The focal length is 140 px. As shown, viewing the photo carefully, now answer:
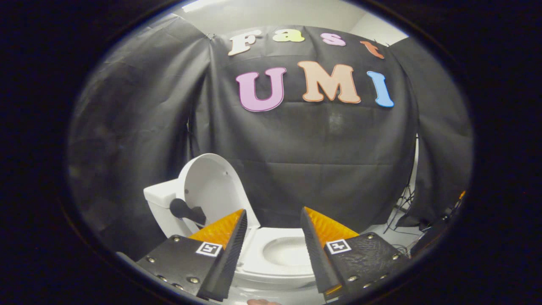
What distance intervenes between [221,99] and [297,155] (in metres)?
0.655

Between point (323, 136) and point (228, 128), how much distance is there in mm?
585

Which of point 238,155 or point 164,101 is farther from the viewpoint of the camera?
point 238,155

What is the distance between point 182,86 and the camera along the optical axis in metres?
0.565

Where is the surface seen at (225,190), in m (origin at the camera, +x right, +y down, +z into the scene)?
(-0.192, 0.145, 0.497)

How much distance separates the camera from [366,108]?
654 millimetres

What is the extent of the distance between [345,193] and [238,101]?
93.6 cm

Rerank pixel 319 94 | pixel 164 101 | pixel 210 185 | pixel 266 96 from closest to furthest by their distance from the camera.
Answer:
1. pixel 210 185
2. pixel 164 101
3. pixel 319 94
4. pixel 266 96

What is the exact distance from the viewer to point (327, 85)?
0.670m

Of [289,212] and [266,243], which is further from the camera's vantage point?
[289,212]

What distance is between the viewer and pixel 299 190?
0.788 metres

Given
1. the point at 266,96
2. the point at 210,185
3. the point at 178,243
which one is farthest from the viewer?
the point at 266,96

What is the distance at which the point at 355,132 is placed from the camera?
0.689 meters

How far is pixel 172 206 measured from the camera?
7.57 inches

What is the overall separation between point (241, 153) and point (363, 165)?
0.737 metres

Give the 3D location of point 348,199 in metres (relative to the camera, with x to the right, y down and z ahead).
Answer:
(0.451, 0.293, 0.731)

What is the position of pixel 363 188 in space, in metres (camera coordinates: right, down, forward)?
(0.537, 0.211, 0.703)

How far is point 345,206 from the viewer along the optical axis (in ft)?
2.424

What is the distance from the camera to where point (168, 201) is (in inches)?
9.50

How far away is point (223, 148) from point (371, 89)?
106.1cm

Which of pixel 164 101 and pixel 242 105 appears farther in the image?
pixel 242 105

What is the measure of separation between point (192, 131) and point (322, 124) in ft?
2.511

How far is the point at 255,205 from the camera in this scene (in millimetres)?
856
